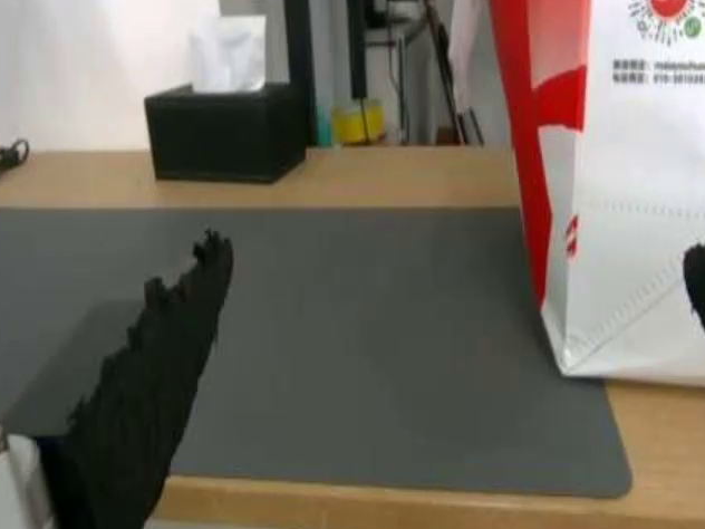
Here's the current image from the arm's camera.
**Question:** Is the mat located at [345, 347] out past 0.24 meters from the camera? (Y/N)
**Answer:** Y

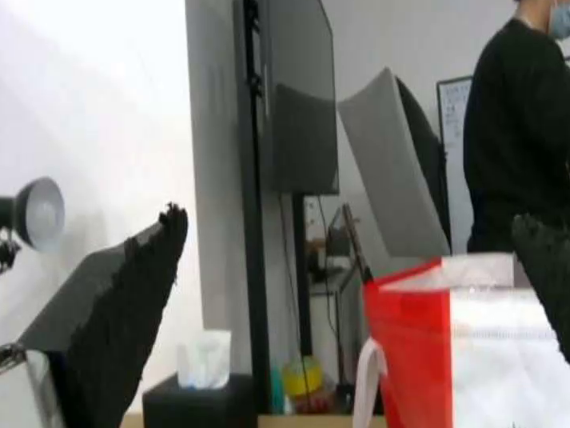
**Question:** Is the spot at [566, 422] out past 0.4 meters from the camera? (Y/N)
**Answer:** N

